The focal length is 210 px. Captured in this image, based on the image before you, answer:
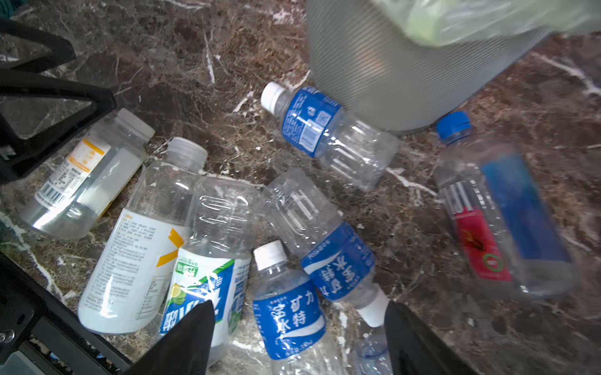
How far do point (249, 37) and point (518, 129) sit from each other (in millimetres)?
388

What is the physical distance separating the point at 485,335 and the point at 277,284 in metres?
0.234

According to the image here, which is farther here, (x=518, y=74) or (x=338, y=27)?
(x=518, y=74)

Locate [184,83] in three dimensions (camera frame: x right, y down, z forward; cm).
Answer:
(-16.5, -15.1, 30.6)

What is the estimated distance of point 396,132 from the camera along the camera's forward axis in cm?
26.7

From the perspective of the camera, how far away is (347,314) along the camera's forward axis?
236 mm

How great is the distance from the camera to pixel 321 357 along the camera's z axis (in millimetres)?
183

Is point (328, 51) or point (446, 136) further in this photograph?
point (446, 136)

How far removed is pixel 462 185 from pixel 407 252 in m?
0.089

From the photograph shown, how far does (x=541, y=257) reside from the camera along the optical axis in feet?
0.596

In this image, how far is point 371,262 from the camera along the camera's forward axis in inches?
7.68

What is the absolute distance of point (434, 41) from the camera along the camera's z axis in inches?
4.56

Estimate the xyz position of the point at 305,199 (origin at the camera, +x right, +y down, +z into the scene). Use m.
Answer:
(0.007, 0.005, 0.203)

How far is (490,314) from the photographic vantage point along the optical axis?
231 mm

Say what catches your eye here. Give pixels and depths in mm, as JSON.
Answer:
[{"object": "blue-labelled bottle", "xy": [288, 324], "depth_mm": 180}]

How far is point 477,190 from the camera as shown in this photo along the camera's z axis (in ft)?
0.661

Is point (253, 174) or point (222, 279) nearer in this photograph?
point (222, 279)

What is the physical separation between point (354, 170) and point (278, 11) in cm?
27.6
